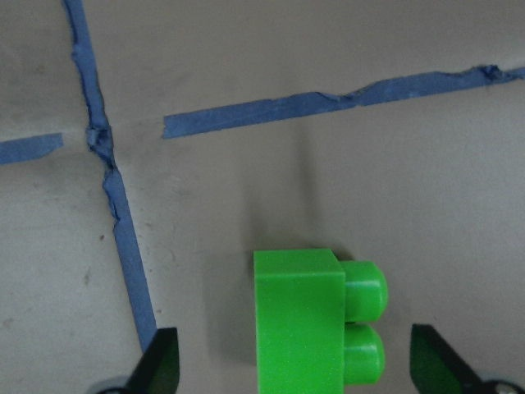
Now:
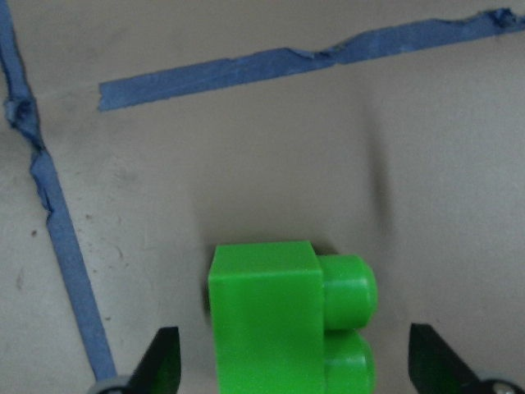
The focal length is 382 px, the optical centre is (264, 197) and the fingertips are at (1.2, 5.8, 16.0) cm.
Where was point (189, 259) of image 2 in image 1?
[230, 262]
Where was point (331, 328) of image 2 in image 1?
[350, 320]
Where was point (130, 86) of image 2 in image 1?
[189, 119]
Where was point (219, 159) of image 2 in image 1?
[259, 180]
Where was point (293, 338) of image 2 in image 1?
[320, 327]
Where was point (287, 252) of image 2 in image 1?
[314, 257]
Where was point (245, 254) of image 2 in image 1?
[280, 259]
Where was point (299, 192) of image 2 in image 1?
[324, 208]
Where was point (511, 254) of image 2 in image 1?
[496, 263]
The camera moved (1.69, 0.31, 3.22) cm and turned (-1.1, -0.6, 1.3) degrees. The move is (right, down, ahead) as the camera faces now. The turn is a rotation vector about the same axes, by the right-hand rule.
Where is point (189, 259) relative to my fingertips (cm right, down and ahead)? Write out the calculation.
In image 1: (230, 262)
Lens distortion: small
With the camera's turn undone = (230, 262) rotated by (1.1, 0.6, -1.3) degrees = (236, 255)
Shift in x = 236 - 189 = 47 px
Pixels from centre = 236 - 264 = -28 px
Depth = (focal length * move right - pixels from centre * move ahead) / shift = (382 * 1.69 - (-28) * 3.22) / 47 = (645.58 - (-90.16)) / 47 = 735.74 / 47 = 15.7 cm
Right of the camera = (x - centre x) * depth / focal length = (189 - 264) * 15.7 / 382 = -3.1 cm
Down from the camera = (y - centre y) * depth / focal length = (259 - 197) * 15.7 / 382 = 2.5 cm
From the fingertips = (right, down, depth) - fingertips = (-3.1, 2.5, 15.7) - (1.2, 5.8, 16.0) = (-4.3, -3.3, -0.3) cm
Between the fingers? no
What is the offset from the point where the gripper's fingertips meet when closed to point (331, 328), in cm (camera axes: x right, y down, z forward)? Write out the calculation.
In image 1: (350, 320)
Lens distortion: small
With the camera's turn undone = (350, 320) rotated by (1.1, 0.6, -1.3) degrees = (356, 310)
Shift in x = 356 - 331 = 25 px
Pixels from centre = 356 - 264 = 92 px
Depth = (focal length * move right - pixels from centre * move ahead) / shift = (382 * 1.69 - 92 * 3.22) / 25 = (645.58 - 296.24) / 25 = 349.34 / 25 = 14.0 cm
Right of the camera = (x - centre x) * depth / focal length = (331 - 264) * 14.0 / 382 = 2.5 cm
Down from the camera = (y - centre y) * depth / focal length = (328 - 197) * 14.0 / 382 = 4.8 cm
From the fingertips = (right, down, depth) - fingertips = (2.5, 4.8, 14.0) - (1.2, 5.8, 16.0) = (1.3, -1.0, -2.0) cm
Between the fingers? maybe
